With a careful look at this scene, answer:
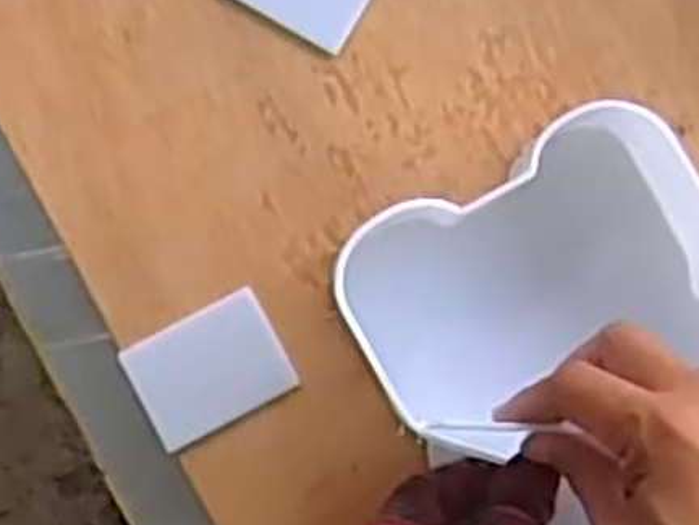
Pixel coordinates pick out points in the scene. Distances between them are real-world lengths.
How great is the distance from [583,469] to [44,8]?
31.0 centimetres

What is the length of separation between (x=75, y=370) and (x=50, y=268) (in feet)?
0.15

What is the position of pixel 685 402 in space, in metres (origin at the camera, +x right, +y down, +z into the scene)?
(0.118, 0.049, 0.445)

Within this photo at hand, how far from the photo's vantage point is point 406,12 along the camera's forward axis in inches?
23.06

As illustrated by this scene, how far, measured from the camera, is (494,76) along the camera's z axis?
23.11 inches

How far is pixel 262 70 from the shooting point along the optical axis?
0.58 meters

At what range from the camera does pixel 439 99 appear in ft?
1.92

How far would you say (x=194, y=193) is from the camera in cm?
57.6

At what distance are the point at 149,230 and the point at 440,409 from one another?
15.1 centimetres

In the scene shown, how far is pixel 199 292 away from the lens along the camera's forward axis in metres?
0.57

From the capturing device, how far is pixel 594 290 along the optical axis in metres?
0.57

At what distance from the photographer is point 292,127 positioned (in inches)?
22.86

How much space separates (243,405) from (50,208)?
0.12m

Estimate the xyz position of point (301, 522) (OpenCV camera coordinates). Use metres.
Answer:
(-0.021, 0.115, 0.572)

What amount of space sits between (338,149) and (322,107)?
2.0 cm

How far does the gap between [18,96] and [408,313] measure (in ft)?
0.65

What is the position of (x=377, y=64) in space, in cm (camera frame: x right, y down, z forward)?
(1.3, -9.0, 58.4)

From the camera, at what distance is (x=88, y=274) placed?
1.870ft
